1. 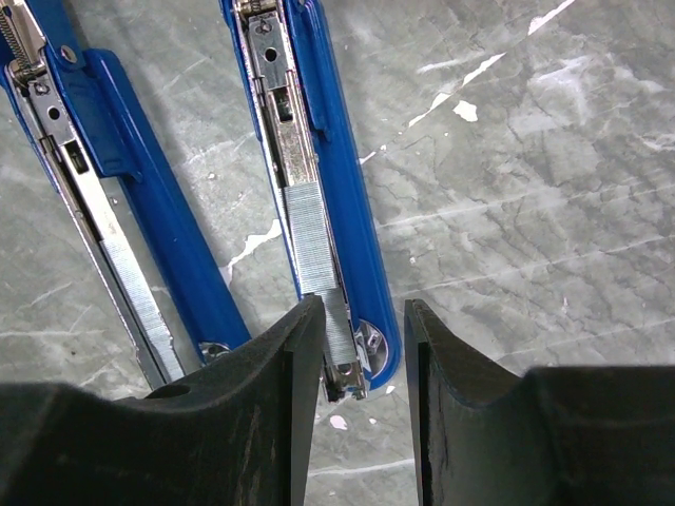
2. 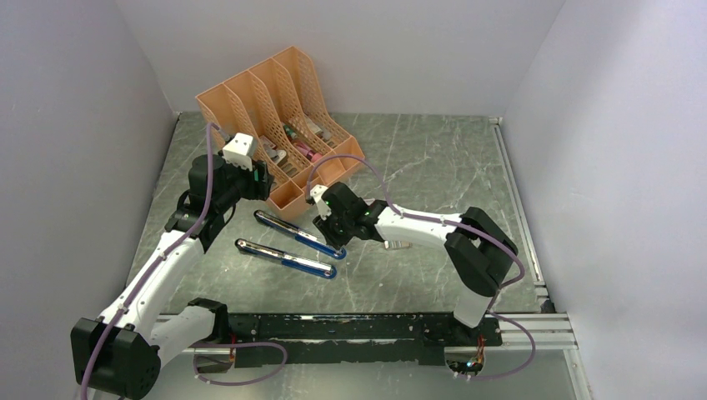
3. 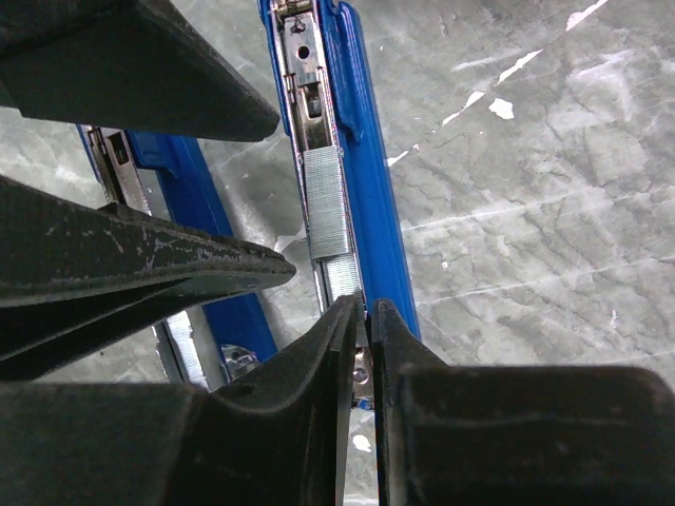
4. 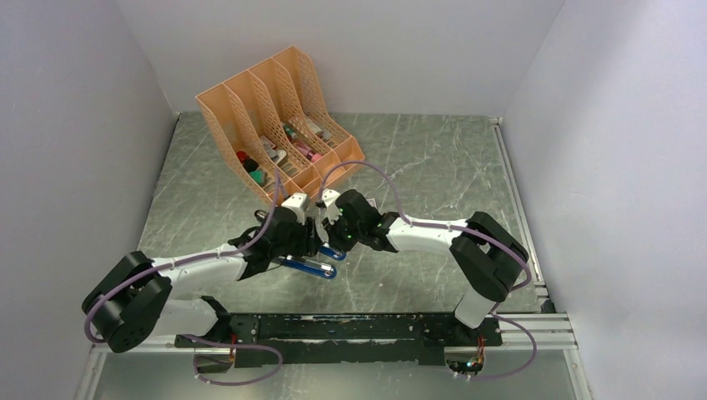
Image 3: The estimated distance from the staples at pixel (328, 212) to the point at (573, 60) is 0.10 m.
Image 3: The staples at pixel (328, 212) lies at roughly 0.15 m from the camera.
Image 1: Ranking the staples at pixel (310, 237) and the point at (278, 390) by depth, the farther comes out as the staples at pixel (310, 237).
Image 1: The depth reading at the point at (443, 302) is 0.18 m.
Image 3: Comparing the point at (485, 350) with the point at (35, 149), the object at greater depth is the point at (35, 149).
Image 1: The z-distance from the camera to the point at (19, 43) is 0.16 m.
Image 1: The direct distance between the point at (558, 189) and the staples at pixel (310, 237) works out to 0.09 m.
